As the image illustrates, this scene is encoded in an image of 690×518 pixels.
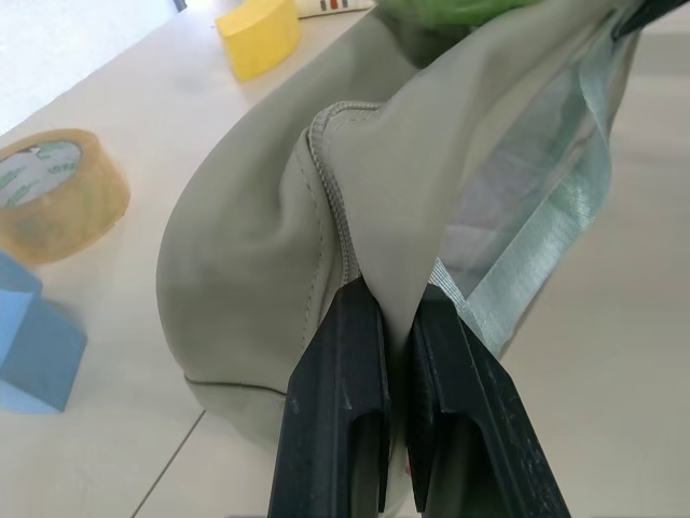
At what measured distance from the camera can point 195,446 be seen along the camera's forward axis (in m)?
0.21

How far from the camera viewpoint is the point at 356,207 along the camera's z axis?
3.26 inches

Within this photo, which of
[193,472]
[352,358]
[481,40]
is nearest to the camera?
[352,358]

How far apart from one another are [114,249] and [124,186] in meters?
0.06

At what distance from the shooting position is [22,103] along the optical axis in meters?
0.61

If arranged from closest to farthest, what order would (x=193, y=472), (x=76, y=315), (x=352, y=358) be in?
(x=352, y=358) < (x=193, y=472) < (x=76, y=315)

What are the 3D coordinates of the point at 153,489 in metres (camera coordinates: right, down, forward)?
(-0.092, 0.109, 0.203)

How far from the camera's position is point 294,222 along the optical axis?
102 mm

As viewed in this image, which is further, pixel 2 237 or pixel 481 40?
pixel 2 237

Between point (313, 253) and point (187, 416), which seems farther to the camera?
point (187, 416)

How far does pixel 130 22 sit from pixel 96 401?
0.73m

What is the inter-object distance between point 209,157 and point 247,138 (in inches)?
0.47

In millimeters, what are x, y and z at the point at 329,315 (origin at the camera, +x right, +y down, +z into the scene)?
(-3, 9, 71)

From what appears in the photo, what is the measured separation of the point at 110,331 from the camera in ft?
0.87

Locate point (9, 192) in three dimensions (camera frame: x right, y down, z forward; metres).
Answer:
(-0.257, -0.054, 0.320)

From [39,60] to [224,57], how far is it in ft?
1.19

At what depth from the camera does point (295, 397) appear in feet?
0.20

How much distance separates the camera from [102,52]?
0.70 meters

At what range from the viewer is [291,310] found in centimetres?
11.2

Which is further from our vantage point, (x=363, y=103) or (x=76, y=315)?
(x=76, y=315)

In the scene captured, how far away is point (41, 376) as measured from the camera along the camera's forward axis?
225 mm

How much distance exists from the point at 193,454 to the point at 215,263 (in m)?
0.15

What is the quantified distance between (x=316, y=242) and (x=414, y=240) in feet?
0.12
